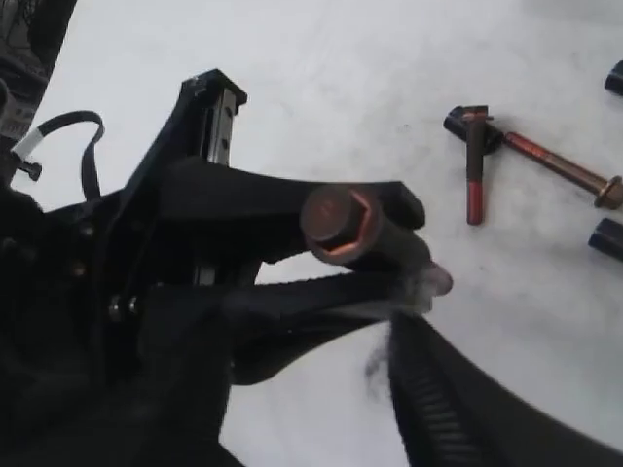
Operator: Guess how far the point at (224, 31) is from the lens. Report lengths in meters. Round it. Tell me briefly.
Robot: It's about 0.47m away.
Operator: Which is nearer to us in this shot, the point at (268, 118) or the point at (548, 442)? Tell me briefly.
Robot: The point at (548, 442), I think.
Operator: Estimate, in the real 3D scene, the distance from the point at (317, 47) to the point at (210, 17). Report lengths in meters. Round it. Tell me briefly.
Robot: 0.14m
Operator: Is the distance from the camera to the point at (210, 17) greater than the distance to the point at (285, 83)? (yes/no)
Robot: yes
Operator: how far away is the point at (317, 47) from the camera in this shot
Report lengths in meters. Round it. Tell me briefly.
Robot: Around 0.40m.
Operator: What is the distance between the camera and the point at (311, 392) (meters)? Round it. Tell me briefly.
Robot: It's about 0.35m away.
